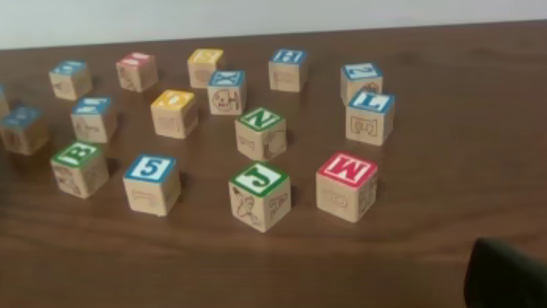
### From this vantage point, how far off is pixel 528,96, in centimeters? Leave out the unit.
46.9

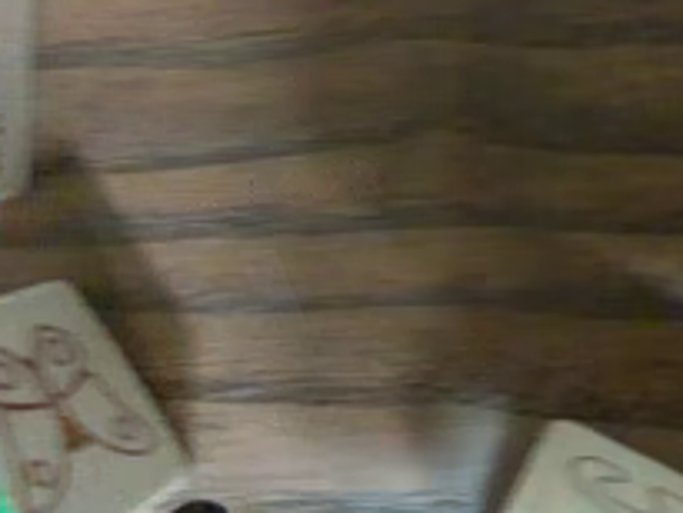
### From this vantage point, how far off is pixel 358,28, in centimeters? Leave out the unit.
13.1

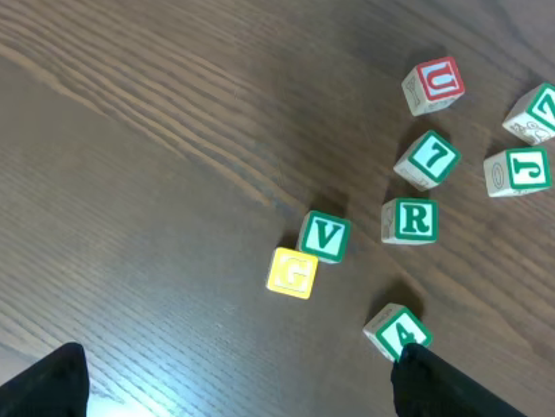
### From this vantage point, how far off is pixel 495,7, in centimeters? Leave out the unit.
38.1

